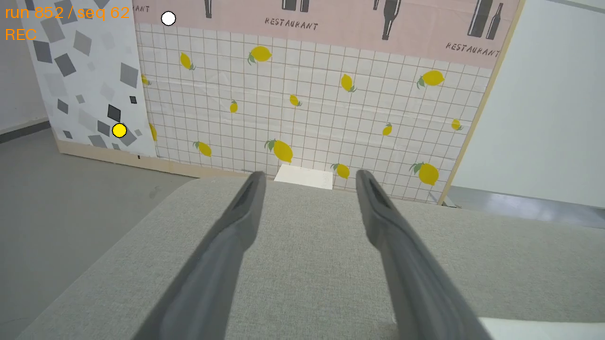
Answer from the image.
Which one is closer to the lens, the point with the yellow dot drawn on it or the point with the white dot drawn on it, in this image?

the point with the white dot drawn on it

